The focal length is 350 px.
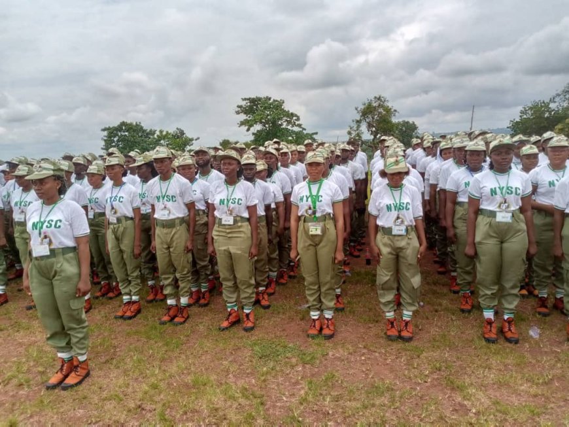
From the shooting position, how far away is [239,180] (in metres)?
5.23

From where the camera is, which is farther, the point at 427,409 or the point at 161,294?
the point at 161,294

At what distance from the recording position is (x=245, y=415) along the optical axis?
3531mm

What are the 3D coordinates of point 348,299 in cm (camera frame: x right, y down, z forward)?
(115, 153, 625)

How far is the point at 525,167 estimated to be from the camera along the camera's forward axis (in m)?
5.82

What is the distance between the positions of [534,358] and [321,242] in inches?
115

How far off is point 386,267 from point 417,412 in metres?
1.74

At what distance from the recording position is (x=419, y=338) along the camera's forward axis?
486 cm

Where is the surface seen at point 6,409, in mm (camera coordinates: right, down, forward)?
(-3083, 2166, 3891)

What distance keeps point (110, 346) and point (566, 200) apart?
21.6 ft

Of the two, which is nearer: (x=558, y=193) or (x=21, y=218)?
(x=558, y=193)

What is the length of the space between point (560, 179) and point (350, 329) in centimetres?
372

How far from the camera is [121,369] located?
4484 millimetres

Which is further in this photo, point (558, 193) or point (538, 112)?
point (538, 112)

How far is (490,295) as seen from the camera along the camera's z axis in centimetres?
469

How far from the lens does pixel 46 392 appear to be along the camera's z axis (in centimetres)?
411

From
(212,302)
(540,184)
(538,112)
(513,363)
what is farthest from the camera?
(538,112)

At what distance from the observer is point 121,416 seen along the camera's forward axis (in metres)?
3.63

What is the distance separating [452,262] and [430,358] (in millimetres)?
2888

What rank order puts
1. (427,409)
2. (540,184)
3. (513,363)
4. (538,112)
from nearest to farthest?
(427,409), (513,363), (540,184), (538,112)

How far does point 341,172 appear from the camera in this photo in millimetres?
7383

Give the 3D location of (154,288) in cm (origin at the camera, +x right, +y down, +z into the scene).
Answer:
(-249, 142, 669)

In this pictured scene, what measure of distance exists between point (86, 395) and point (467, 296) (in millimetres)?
5446
